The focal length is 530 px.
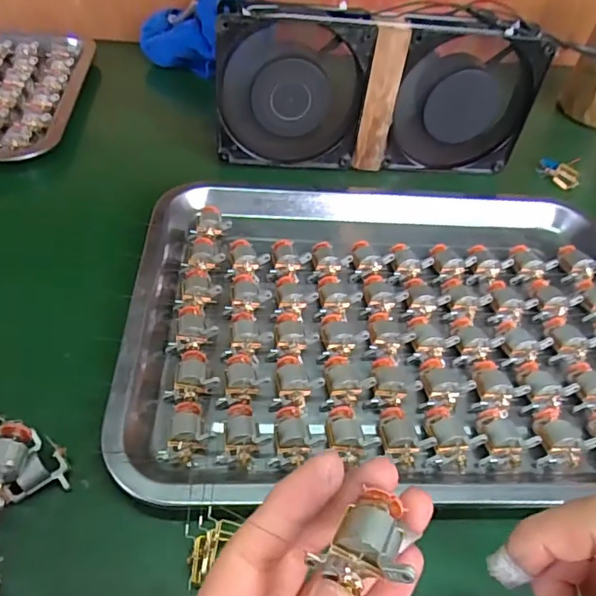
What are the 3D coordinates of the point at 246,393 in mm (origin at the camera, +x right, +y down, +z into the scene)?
(-29, 54, 294)

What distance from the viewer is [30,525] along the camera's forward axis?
0.793 ft

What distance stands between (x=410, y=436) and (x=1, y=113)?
45.5 centimetres

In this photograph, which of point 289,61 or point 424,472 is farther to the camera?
point 289,61

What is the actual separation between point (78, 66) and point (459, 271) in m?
0.444

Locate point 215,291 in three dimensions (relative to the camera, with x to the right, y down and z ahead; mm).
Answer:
(-54, -4, 342)

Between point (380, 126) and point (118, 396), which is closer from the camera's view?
point (118, 396)

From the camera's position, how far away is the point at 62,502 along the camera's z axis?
254mm

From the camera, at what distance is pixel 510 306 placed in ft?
1.177

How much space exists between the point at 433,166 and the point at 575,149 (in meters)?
0.229

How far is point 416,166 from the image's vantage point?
1.616ft

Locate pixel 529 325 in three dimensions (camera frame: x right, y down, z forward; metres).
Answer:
(0.161, 0.019, 0.367)

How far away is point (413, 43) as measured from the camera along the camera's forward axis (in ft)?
1.341

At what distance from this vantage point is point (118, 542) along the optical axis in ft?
0.806

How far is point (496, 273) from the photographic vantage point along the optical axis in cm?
38.2

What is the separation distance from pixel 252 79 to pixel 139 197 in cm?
13.8

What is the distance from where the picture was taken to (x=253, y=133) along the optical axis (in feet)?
1.479

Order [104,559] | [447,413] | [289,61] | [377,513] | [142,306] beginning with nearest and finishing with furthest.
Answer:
1. [377,513]
2. [104,559]
3. [447,413]
4. [142,306]
5. [289,61]

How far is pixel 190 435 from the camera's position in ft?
0.882

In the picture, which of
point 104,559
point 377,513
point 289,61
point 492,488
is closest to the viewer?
point 377,513

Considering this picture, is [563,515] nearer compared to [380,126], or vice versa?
[563,515]

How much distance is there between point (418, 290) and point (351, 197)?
0.537 ft

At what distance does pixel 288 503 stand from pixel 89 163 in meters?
0.405
